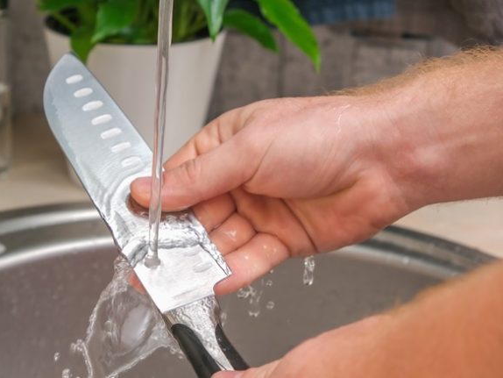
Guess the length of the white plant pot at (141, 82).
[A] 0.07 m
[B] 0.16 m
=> [B] 0.16 m
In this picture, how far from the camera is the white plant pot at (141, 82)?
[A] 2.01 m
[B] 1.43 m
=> [B] 1.43 m
